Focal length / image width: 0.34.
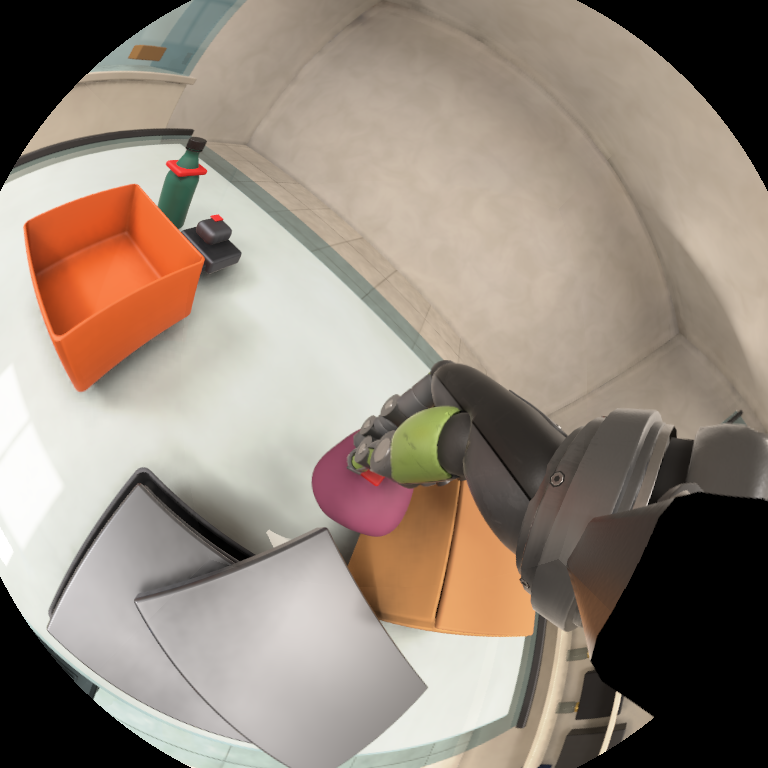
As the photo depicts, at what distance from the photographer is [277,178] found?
88.05 inches

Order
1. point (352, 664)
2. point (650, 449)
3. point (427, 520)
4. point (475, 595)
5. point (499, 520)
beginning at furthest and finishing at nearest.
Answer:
1. point (427, 520)
2. point (475, 595)
3. point (352, 664)
4. point (499, 520)
5. point (650, 449)

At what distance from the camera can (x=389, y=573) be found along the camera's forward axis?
7.80 inches

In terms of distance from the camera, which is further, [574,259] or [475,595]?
[574,259]

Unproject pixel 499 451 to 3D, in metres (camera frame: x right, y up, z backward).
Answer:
(0.032, -0.019, -0.066)

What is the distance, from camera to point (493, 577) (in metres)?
0.188

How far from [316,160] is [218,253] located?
10.962 feet

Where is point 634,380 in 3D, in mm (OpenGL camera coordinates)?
(3491, 49, -2405)

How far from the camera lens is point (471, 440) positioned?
7.8 centimetres

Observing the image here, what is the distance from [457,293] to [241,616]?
128.23 inches

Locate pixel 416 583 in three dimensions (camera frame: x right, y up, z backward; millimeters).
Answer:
(27, -166, -169)

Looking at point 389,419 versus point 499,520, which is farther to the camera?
point 389,419

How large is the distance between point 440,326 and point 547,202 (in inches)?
79.08

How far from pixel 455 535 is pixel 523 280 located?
3.166 meters

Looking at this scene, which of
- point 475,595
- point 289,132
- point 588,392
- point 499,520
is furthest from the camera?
point 588,392

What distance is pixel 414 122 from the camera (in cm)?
180.3

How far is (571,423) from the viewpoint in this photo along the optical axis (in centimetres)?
301.3

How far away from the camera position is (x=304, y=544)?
154 mm

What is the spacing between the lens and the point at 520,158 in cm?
174.4

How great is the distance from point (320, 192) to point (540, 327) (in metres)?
3.277

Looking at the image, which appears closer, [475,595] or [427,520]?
[475,595]

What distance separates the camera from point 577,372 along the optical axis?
116.57 inches

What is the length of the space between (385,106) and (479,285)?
99.19 inches
